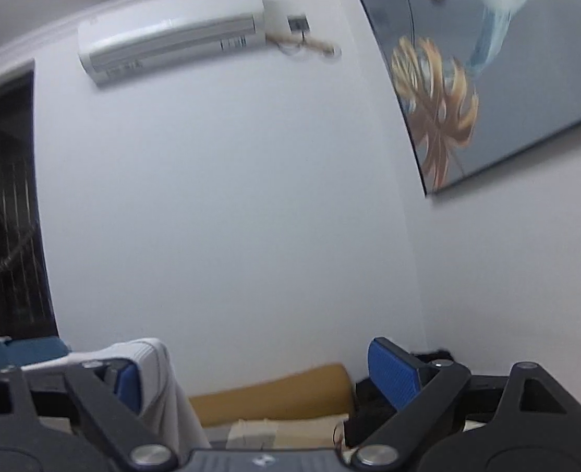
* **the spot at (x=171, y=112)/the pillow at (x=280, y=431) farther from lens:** spot at (x=171, y=112)
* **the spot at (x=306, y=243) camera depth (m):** 1.47
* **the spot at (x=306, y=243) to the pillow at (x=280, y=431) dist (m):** 0.69
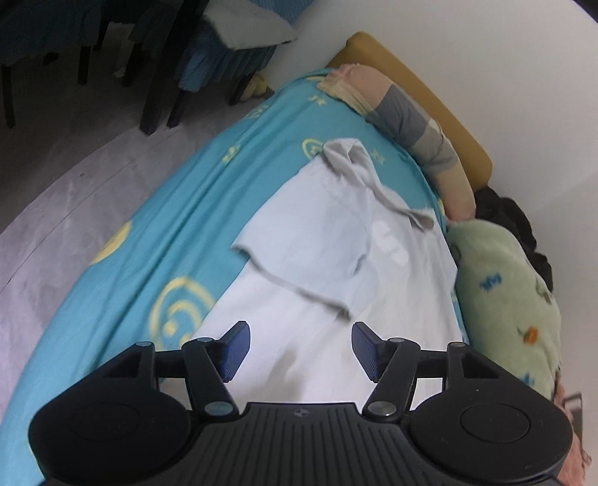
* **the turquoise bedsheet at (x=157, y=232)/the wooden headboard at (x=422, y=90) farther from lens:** wooden headboard
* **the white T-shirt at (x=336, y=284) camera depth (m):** 0.37
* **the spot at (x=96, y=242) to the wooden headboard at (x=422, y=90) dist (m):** 1.28
